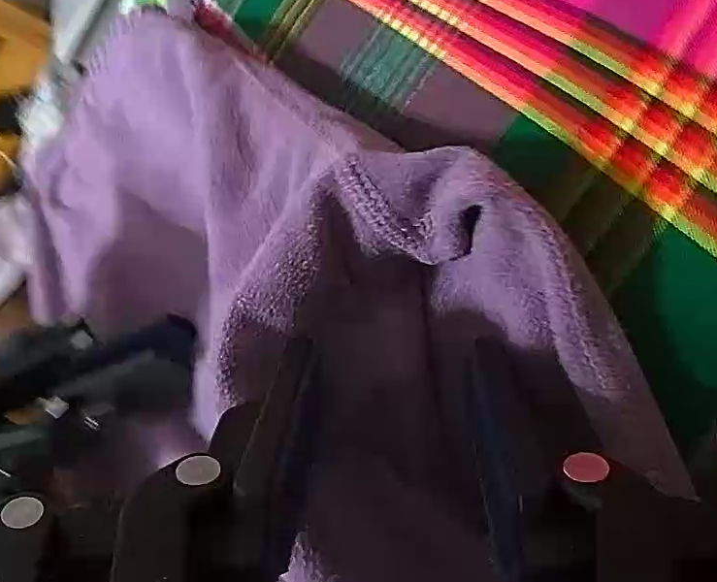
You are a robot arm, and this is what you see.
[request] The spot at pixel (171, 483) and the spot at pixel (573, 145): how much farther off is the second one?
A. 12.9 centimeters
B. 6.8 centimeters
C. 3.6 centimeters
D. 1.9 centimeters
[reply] C. 3.6 centimeters
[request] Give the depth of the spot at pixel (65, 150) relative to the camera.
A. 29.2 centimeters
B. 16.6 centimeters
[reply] A. 29.2 centimeters
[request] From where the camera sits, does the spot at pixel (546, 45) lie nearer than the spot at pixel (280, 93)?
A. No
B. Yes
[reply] B. Yes
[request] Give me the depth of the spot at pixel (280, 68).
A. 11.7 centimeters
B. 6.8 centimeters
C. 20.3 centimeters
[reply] C. 20.3 centimeters
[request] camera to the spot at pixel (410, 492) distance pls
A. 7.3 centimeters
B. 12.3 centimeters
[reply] B. 12.3 centimeters
